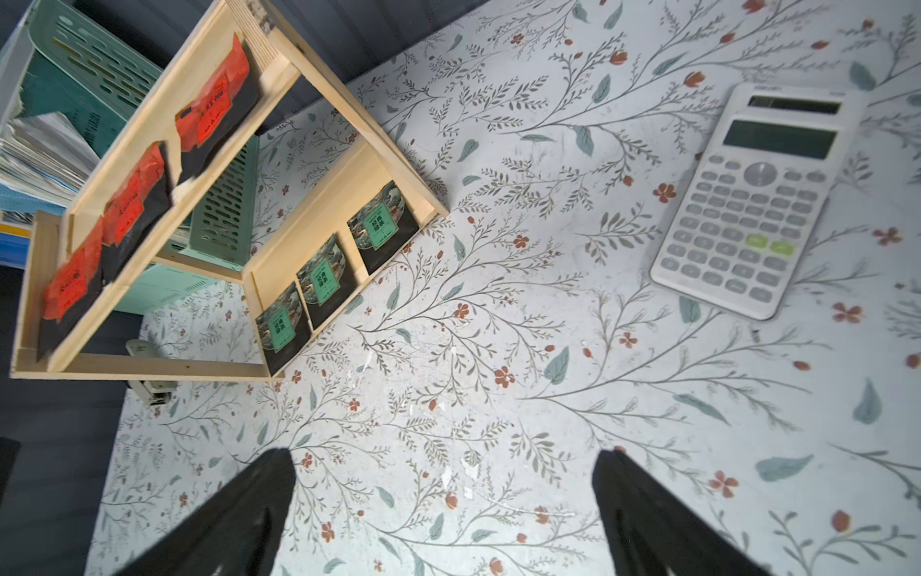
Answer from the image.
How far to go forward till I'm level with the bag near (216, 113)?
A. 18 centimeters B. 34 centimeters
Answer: A.
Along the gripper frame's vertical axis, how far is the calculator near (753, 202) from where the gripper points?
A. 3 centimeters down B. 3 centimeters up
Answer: B.
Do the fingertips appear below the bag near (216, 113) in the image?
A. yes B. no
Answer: A.
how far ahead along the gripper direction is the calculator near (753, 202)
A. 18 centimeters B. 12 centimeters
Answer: A.
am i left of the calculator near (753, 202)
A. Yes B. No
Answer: A.
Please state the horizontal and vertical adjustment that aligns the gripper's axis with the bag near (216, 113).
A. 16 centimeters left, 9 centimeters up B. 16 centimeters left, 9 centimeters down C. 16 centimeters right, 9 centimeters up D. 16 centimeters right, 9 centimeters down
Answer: A.
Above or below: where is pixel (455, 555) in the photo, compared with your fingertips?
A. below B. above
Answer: A.
